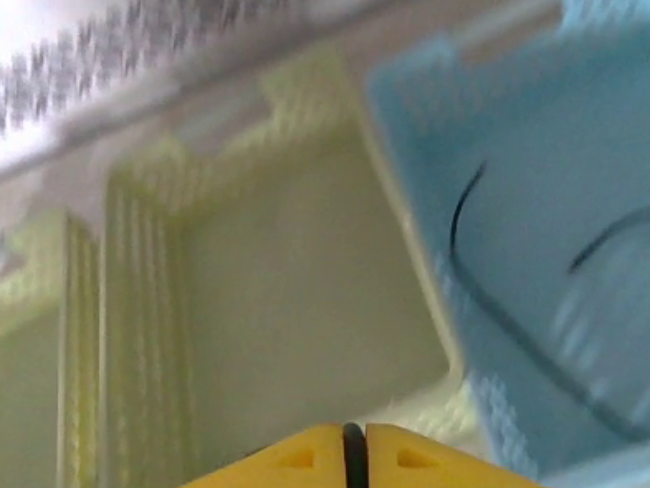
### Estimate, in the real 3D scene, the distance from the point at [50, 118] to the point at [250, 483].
Around 0.724 m, point to point.

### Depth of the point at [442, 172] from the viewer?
The point at [442, 172] sits about 0.467 m away.

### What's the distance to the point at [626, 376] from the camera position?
It's roughly 0.343 m from the lens.

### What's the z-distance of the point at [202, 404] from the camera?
I'd estimate 0.458 m.

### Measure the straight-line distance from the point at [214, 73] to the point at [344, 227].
My estimate is 0.289 m.

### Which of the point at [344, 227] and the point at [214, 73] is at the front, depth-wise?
The closer one is the point at [344, 227].

